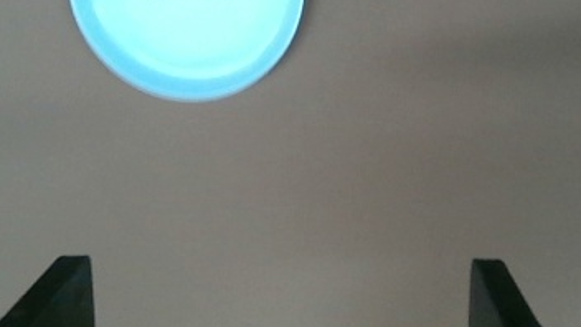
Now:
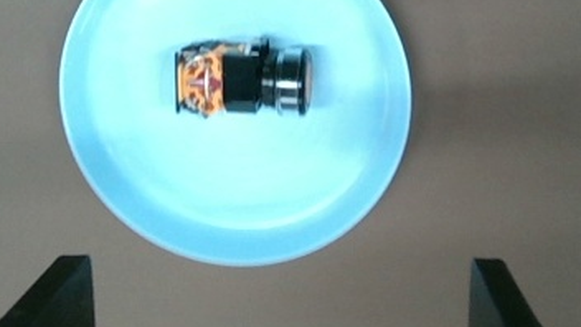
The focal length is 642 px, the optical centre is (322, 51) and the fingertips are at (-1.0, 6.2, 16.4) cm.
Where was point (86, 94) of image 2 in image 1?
out of view
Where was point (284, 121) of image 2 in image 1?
out of view
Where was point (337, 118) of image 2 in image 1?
out of view
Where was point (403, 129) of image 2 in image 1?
out of view
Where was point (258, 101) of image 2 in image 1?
out of view
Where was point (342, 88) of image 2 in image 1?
out of view
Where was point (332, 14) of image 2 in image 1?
out of view
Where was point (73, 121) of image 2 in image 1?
[79, 6]
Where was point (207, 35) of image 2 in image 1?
out of view
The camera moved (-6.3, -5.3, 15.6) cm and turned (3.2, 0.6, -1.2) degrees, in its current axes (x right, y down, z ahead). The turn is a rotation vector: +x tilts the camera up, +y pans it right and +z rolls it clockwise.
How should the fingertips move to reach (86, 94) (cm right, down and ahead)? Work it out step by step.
Match in image 1: out of view, so can't triangulate
Depth by eye ≈ 34.5 cm
Right of the camera = (x − centre x) × depth / focal length = (86 − 322) × 34.5 / 642 = -12.7 cm
Down from the camera = (y − centre y) × depth / focal length = (94 − 51) × 34.5 / 642 = 2.3 cm
Offset = (right, down, depth) − fingertips = (-12.7, 2.3, 34.5) − (-1.0, 6.2, 16.4) = (-11.7, -3.9, 18.1) cm
Is that point where the fingertips would close? no
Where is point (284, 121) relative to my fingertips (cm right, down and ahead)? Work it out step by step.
Match in image 1: out of view, so can't triangulate
Depth by eye ≈ 34.6 cm
Right of the camera = (x − centre x) × depth / focal length = (284 − 322) × 34.6 / 642 = -2.0 cm
Down from the camera = (y − centre y) × depth / focal length = (121 − 51) × 34.6 / 642 = 3.8 cm
Offset = (right, down, depth) − fingertips = (-2.0, 3.8, 34.6) − (-1.0, 6.2, 16.4) = (-1.0, -2.4, 18.2) cm
Is that point where the fingertips would close? no
